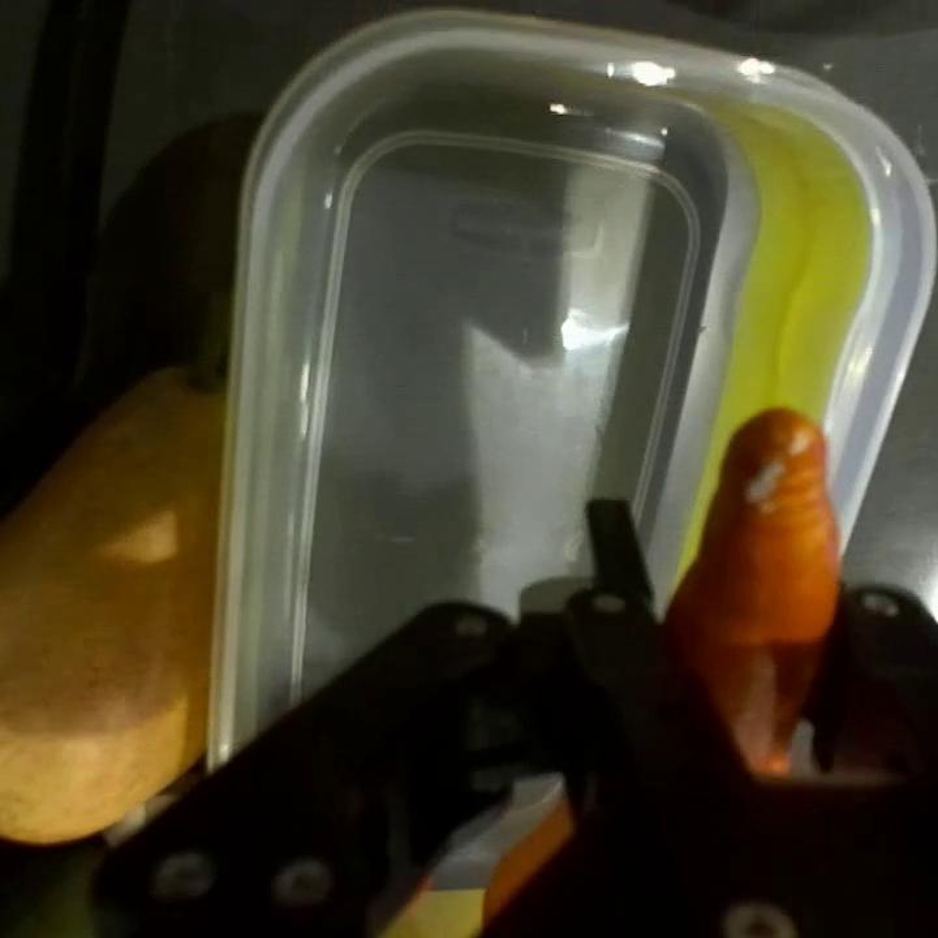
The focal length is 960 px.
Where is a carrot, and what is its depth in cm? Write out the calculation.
Position in the image: (762, 562)
Edges: (692, 564), (835, 612)
Size in the image = √((835 − 692)² + (612 − 564)²) = 151 px
True size ≈ 2.0 cm
Distance from the camera = focal length × true size / size in the image = 960 × 2.0 / 151 = 12.7 cm
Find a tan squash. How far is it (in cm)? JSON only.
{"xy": [67, 625], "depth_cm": 17.6}
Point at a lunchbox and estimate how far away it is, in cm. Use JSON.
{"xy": [814, 259], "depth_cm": 18.8}
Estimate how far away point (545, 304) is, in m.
0.23
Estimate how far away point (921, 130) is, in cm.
22.6
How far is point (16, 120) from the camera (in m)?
0.19
